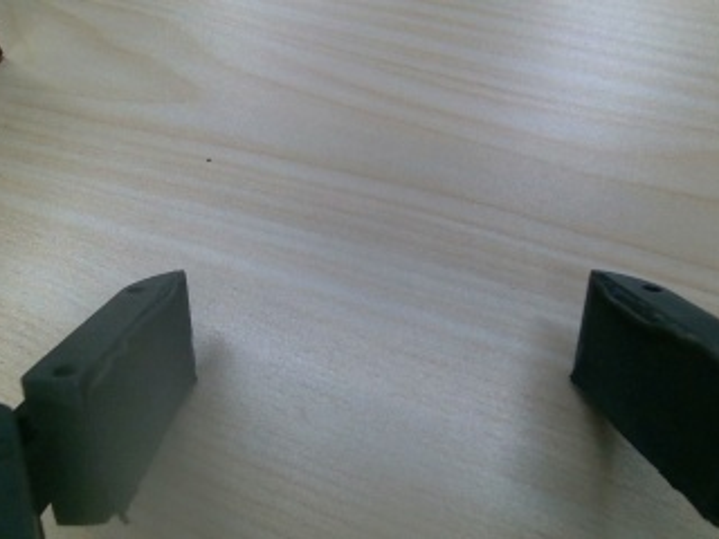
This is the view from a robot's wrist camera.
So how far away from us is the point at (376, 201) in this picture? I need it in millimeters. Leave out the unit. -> 125
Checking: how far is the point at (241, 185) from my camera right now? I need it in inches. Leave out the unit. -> 5.0
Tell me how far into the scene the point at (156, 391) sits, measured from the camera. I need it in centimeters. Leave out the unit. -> 7.4
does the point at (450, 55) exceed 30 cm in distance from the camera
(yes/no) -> No.
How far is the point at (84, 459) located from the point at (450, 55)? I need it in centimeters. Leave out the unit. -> 14.5
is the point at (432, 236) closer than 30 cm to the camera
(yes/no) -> Yes.
